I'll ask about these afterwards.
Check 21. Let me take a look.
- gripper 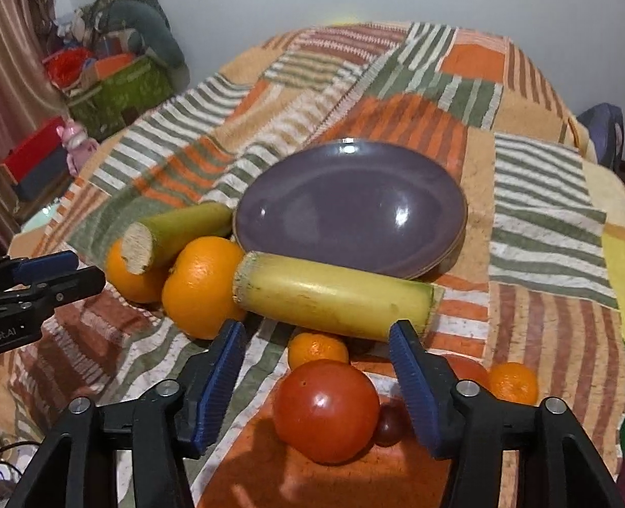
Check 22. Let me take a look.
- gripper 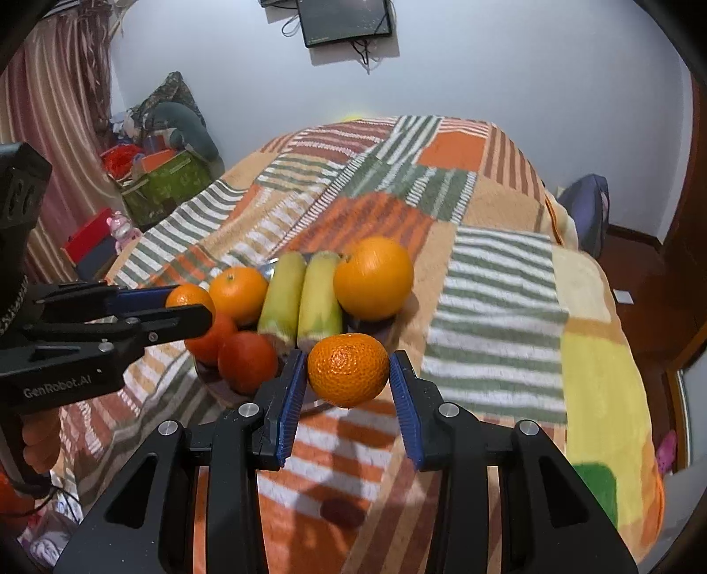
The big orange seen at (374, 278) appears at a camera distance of 19 centimeters.
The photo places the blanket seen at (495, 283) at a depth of 24 centimeters.
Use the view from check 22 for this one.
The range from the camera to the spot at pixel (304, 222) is 38 centimeters.
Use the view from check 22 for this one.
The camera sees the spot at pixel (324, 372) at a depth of 11 centimeters.
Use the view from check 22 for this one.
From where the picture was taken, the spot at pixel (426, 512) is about 13 centimeters away.
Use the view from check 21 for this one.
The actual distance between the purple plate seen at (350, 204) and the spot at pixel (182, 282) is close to 16 centimeters.
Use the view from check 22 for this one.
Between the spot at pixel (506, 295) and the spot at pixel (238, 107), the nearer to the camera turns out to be the spot at pixel (506, 295).
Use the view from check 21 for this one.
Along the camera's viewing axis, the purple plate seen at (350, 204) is 27 centimeters out.
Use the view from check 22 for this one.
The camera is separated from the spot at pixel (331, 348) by 11 centimeters.
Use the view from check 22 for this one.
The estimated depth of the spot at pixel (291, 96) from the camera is 110 centimeters.
